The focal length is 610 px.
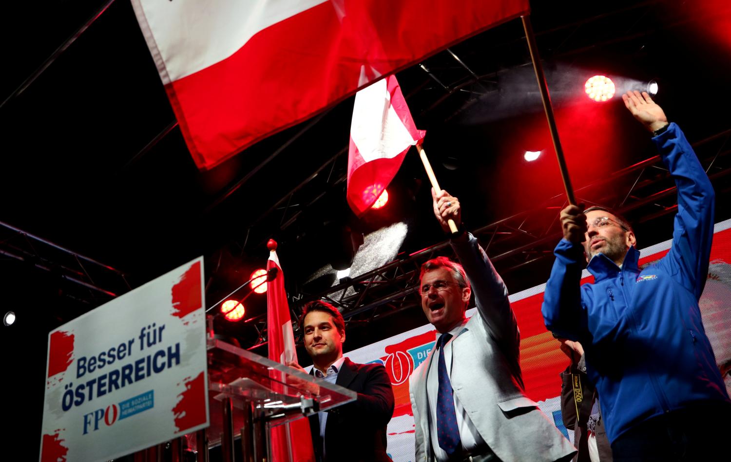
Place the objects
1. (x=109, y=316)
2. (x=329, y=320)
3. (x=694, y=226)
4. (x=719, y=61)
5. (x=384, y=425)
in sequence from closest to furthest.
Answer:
(x=109, y=316)
(x=694, y=226)
(x=384, y=425)
(x=329, y=320)
(x=719, y=61)

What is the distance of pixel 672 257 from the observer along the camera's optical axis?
2662mm

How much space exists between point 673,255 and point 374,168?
1.57 m

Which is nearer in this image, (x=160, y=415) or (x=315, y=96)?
(x=160, y=415)

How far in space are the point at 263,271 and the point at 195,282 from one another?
559 cm

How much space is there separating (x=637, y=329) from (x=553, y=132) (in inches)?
34.8

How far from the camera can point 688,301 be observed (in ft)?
8.25

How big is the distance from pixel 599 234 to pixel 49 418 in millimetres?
2461

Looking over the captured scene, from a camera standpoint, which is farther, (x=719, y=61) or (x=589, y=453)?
(x=719, y=61)

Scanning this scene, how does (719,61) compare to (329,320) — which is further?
(719,61)

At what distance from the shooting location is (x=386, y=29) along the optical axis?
9.10 ft

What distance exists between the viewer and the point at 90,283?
719 cm

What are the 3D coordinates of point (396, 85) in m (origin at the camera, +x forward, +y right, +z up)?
(3.62, 0.18, 0.86)

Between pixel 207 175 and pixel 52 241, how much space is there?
2.04 m

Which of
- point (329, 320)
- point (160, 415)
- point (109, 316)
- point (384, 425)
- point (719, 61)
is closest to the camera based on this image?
point (160, 415)

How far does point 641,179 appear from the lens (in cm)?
627

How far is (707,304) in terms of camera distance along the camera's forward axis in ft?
15.1

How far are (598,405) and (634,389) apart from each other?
5.12ft

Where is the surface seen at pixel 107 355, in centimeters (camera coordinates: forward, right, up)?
(196, -83, -40)

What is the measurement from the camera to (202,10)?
3.03 m

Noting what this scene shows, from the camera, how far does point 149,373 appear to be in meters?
1.78

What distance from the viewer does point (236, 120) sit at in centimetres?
293

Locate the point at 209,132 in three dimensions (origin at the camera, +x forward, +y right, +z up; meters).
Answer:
(2.95, -0.75, 0.48)
